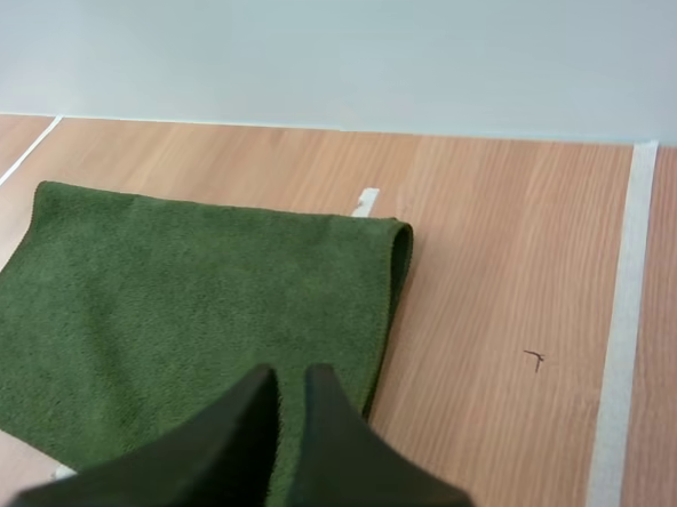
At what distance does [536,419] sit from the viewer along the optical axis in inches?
8.01

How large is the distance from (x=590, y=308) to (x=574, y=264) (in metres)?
0.028

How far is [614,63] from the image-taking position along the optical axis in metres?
0.236

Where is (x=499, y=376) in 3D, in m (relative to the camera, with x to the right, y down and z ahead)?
(0.081, 0.062, 0.220)

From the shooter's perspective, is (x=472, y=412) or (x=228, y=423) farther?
(x=472, y=412)

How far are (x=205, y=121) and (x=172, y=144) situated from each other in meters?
0.039

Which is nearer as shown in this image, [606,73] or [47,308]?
[606,73]

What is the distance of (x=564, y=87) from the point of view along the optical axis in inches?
10.21

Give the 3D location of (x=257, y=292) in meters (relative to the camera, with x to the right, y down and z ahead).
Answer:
(-0.051, 0.025, 0.283)

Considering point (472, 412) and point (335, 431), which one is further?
point (472, 412)

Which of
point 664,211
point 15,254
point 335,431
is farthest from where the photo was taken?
point 15,254

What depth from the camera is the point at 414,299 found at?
259 millimetres

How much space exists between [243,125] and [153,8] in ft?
0.380

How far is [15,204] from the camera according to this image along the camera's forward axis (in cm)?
46.5

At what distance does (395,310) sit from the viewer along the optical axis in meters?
0.252

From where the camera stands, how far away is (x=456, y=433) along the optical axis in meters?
0.211

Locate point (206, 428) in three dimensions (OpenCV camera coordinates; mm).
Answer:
(-23, 30, 75)

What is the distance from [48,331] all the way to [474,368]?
0.996 feet

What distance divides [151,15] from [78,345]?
0.252 metres

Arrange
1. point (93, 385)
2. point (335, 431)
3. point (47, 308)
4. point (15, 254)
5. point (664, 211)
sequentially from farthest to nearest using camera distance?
1. point (15, 254)
2. point (47, 308)
3. point (93, 385)
4. point (664, 211)
5. point (335, 431)

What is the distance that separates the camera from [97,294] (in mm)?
331

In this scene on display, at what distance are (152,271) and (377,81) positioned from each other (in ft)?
0.696

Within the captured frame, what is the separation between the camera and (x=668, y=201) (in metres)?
0.242
